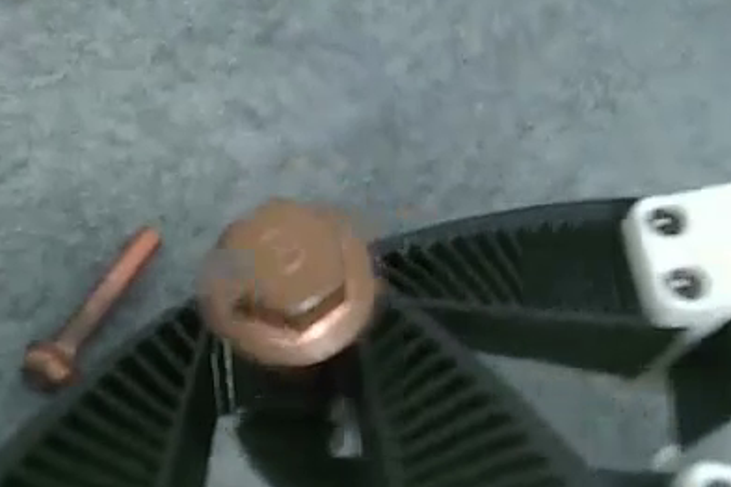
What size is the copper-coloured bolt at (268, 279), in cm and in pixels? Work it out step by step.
Actual size ≈ 2.4 cm
Opposite edges: (207, 264), (375, 306)
Size in pixels = √((375 - 207)² + (306 - 264)²) = 173 px
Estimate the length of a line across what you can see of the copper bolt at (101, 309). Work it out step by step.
Actual size ≈ 6.8 cm
Opposite edges: (31, 384), (157, 250)
Size in pixels = √((157 - 31)² + (384 - 250)²) = 184 px
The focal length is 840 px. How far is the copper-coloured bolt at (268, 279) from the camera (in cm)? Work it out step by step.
Depth = focal length × actual size / size in pixels = 840 × 2.4 / 173 = 11.7 cm
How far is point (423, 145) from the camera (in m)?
0.414
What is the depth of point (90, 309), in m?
0.296
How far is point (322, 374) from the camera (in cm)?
11.7
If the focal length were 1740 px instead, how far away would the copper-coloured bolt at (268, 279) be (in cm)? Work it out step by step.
Depth = focal length × actual size / size in pixels = 1740 × 2.4 / 173 = 24.1 cm
